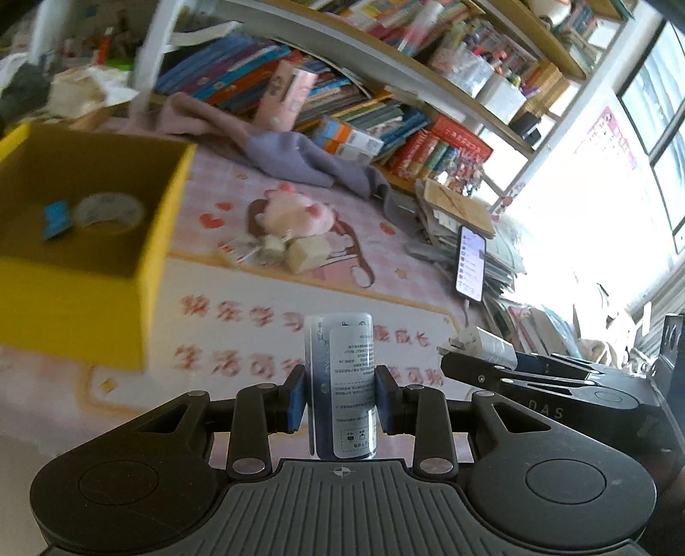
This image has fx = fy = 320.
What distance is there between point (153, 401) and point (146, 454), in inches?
8.2

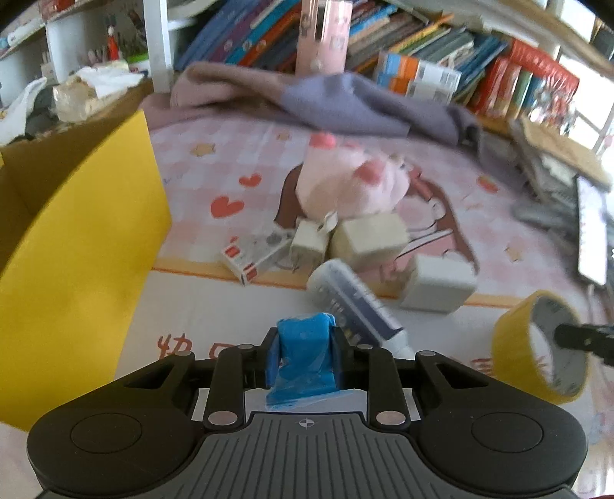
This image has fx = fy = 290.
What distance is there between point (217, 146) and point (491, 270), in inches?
14.2

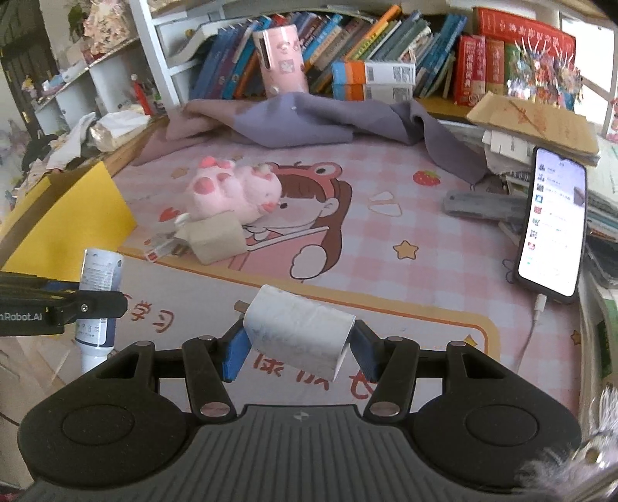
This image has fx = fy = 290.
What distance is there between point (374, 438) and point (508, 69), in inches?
25.5

